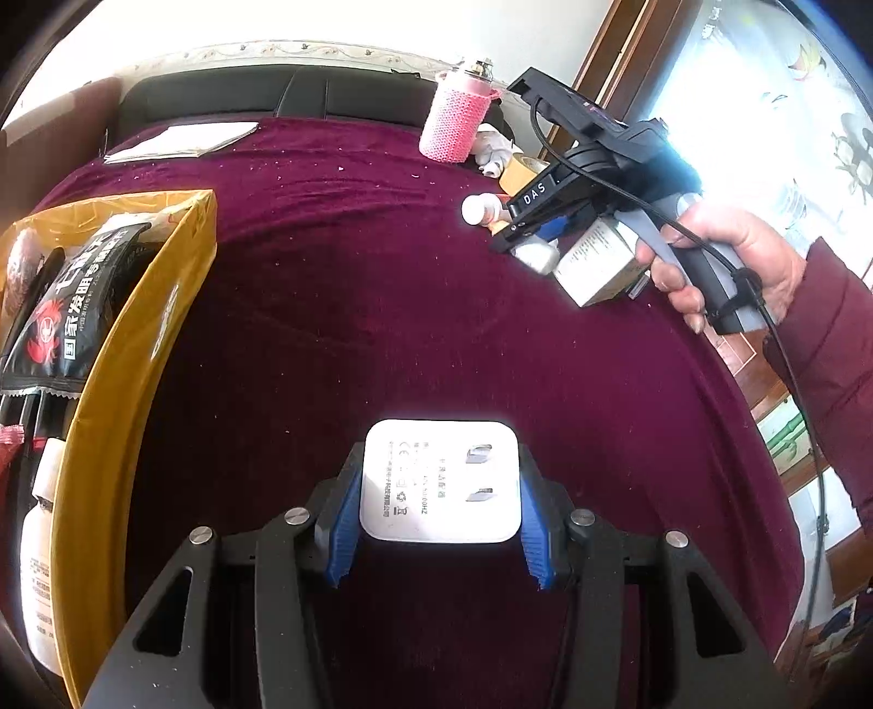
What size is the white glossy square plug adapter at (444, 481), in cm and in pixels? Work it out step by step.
Physical size ≈ 4.8 cm
Edges: (360, 480), (520, 483)
Size in pixels = √((520 - 360)² + (483 - 480)²) = 160 px
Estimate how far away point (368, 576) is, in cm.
9.4
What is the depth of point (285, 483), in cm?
10.5
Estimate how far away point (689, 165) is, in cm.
14.5
